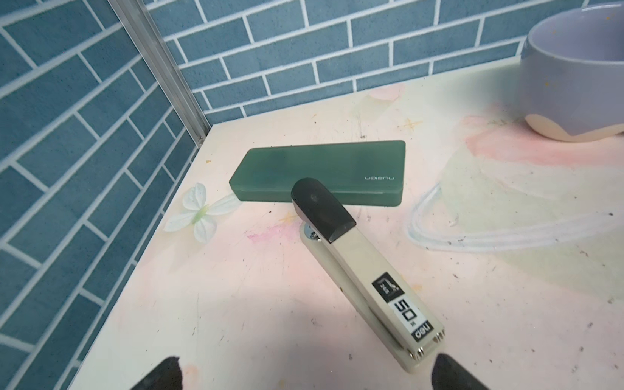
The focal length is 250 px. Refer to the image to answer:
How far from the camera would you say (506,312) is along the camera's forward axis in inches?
6.75

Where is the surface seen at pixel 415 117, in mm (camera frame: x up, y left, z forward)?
(95, -137, 350)

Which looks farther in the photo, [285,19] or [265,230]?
[285,19]

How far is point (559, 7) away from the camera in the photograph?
1.248 ft

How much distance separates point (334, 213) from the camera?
197 mm

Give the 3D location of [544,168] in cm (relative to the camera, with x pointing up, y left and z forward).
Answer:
(2.2, -21.8, 24.6)

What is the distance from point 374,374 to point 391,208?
14.0 cm

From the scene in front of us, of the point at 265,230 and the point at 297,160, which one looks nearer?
the point at 265,230

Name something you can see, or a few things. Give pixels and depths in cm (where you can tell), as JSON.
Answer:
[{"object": "cup", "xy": [595, 77], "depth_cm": 20.6}, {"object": "table", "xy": [501, 285], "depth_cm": 18.4}, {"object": "cream stapler", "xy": [375, 282], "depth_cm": 16.3}, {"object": "green case", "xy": [316, 172]}]

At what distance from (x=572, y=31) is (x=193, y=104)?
1.736ft

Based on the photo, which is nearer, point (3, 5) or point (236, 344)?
point (236, 344)

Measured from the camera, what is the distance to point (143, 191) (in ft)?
1.280

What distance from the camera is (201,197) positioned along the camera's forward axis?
350 millimetres

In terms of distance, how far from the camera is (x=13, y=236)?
240 mm

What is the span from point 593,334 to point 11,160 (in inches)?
19.54

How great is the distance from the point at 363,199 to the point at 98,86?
38.2cm

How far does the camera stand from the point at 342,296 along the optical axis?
204 mm

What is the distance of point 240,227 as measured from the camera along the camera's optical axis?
291mm
